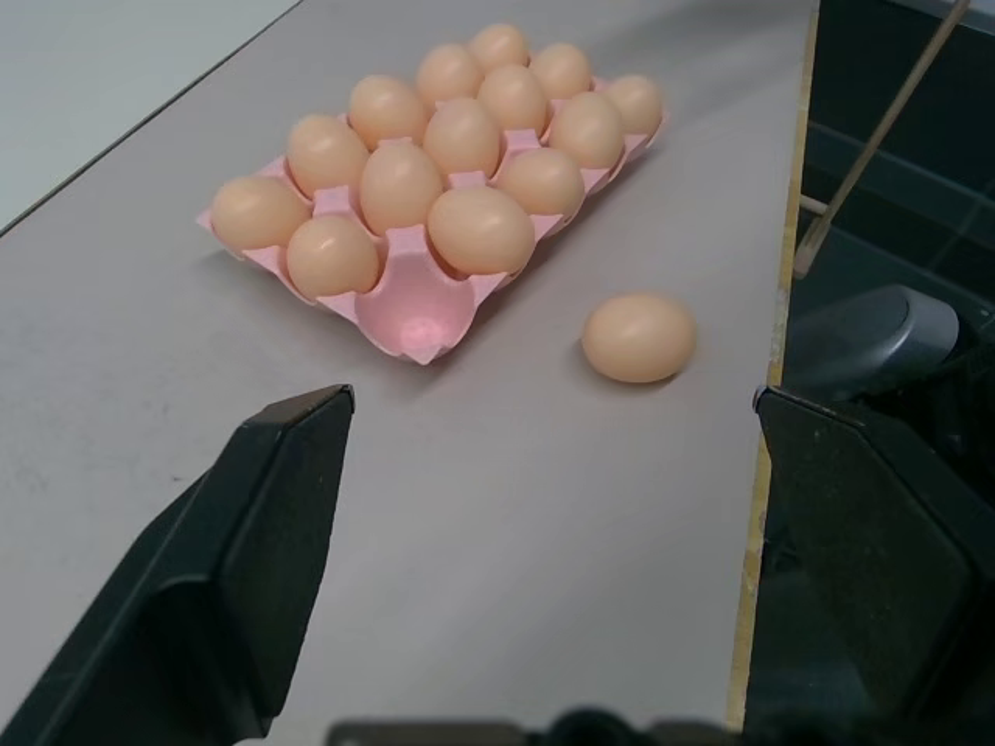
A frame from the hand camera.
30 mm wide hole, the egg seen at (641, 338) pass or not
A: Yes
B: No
B
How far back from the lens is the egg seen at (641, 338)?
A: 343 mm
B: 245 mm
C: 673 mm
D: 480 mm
B
